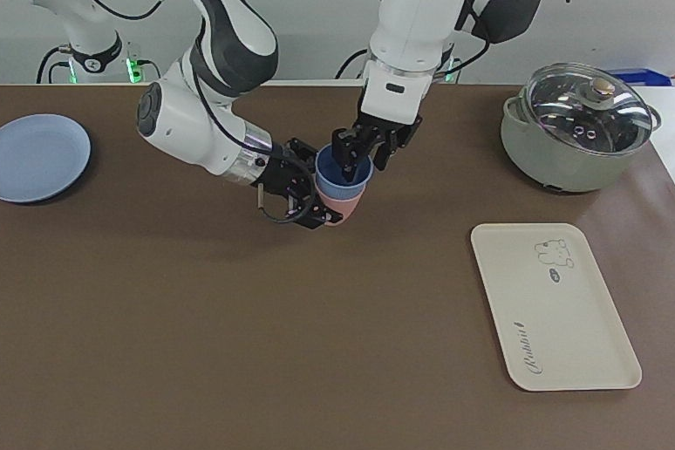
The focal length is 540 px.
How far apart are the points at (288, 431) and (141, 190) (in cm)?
52.6
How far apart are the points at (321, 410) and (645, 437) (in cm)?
49.5
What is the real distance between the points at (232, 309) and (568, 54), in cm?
180.0
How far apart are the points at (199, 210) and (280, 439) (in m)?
0.437
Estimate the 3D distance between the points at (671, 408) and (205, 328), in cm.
75.0
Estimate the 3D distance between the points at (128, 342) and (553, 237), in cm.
79.9
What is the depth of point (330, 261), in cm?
98.5
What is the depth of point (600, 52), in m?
2.045
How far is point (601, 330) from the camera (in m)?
0.909
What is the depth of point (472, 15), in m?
0.631
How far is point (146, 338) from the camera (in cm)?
89.2
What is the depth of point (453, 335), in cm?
90.4
